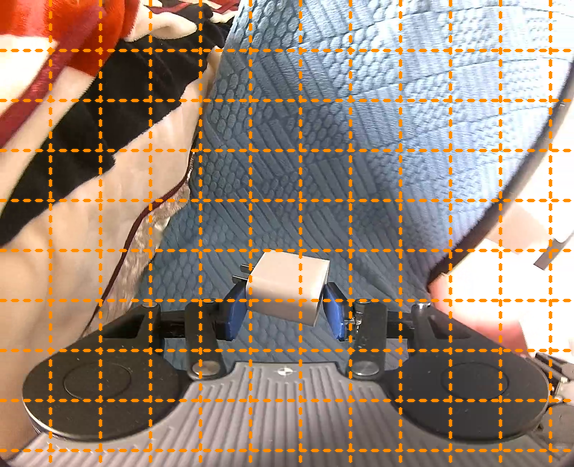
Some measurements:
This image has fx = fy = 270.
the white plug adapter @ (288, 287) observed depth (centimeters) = 13.0
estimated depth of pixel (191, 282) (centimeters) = 24.6
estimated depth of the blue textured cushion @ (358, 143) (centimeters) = 26.4
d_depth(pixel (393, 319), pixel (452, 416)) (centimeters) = 5.3
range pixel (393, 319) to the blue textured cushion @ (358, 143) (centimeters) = 21.3
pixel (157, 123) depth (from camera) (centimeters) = 18.0
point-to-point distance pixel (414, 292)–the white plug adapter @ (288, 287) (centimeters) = 28.6
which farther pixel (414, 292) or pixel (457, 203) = pixel (414, 292)
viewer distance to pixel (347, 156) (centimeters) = 27.6
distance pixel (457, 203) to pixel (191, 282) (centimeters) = 31.1
